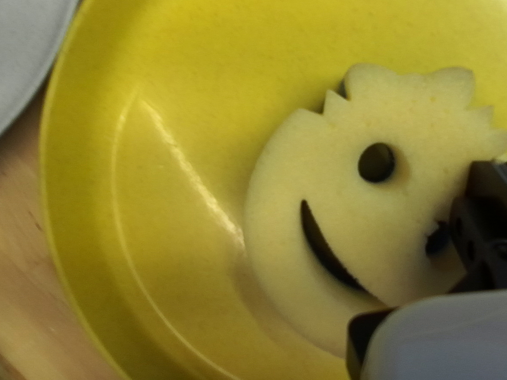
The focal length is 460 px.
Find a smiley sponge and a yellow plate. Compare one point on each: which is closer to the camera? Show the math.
Smiley sponge: pixel (339, 156), depth ≈ 15.6 cm
Yellow plate: pixel (176, 70), depth ≈ 18.3 cm
Compare the depths: 15.6 < 18.3
Closer: smiley sponge
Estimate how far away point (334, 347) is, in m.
0.16
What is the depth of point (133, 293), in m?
0.20
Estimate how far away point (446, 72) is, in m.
0.15
